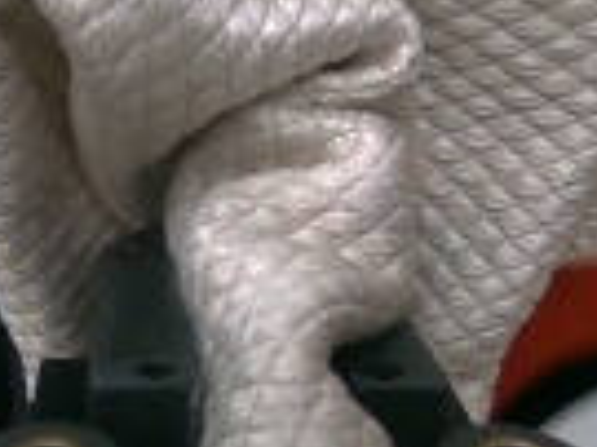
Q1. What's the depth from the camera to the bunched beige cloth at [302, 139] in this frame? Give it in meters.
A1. 0.091 m

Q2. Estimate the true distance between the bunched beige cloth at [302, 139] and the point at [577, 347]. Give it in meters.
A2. 0.062 m

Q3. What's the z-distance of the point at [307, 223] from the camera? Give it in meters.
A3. 0.090 m

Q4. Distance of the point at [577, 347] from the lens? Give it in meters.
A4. 0.135 m

